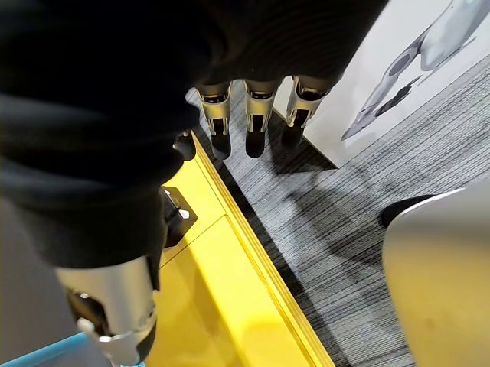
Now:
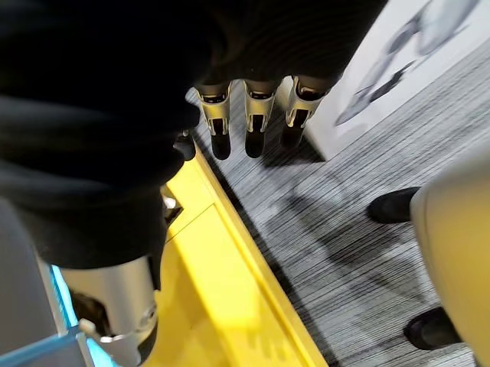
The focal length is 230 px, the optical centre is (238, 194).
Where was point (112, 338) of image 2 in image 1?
on the gripper
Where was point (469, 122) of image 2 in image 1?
[485, 128]
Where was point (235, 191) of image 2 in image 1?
[247, 197]
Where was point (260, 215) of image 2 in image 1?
[272, 221]
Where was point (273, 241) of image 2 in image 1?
[285, 246]
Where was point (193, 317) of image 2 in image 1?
[209, 321]
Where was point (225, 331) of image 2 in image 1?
[238, 335]
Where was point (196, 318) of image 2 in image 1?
[213, 325]
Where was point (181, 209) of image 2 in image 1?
[195, 218]
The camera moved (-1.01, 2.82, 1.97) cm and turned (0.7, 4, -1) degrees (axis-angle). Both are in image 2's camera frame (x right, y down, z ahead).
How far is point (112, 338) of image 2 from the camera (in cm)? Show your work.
In image 1: it moves with the camera, so can't triangulate
Depth by eye ≈ 6.7 cm
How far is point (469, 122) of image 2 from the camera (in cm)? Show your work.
In image 1: (485, 128)
Lens distortion: too large to triangulate
Depth by eye ≈ 42.8 cm
